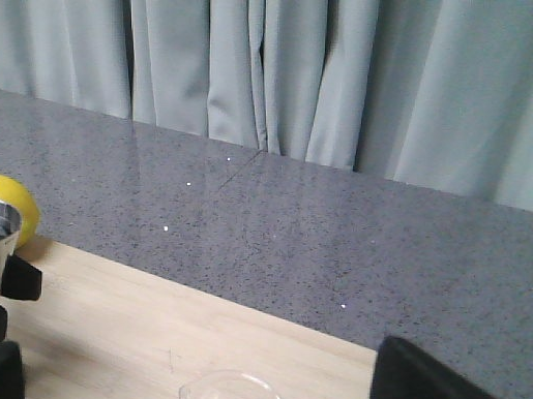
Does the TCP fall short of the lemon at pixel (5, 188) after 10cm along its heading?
Yep
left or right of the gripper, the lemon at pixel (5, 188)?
Left
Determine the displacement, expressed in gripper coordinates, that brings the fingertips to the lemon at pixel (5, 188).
14.9cm left, 3.1cm down, 28.1cm forward
